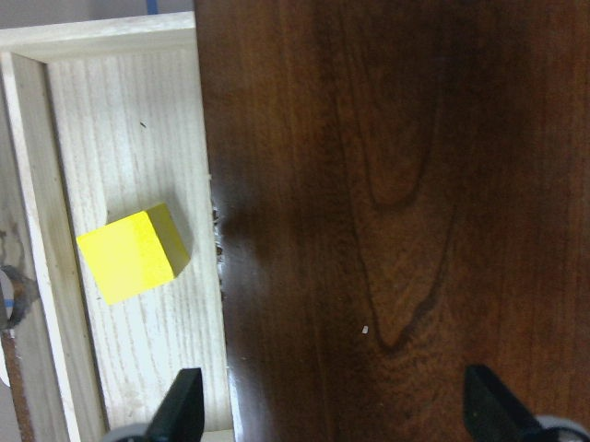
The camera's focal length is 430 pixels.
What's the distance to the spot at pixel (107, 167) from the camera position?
approx. 317 mm
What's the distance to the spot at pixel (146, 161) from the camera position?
approx. 318 mm
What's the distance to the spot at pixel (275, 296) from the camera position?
approx. 251 mm
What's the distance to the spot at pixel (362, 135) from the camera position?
approx. 242 mm
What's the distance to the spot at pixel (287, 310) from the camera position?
approx. 253 mm
